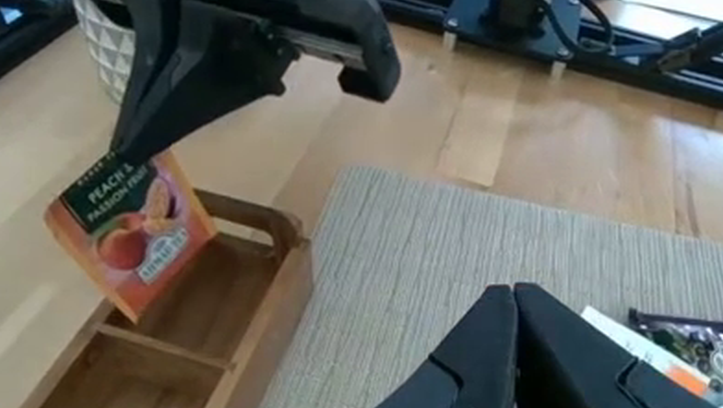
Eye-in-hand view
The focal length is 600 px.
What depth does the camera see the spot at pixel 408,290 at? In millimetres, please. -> Estimated at 371 mm.
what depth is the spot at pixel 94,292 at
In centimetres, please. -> About 36.0 cm from the camera.
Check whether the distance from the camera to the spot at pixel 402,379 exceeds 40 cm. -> No
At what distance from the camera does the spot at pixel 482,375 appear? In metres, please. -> Its depth is about 0.069 m.
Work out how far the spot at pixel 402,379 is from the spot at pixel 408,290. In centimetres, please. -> Straight line: 6.0 cm.
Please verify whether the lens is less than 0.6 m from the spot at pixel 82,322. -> Yes
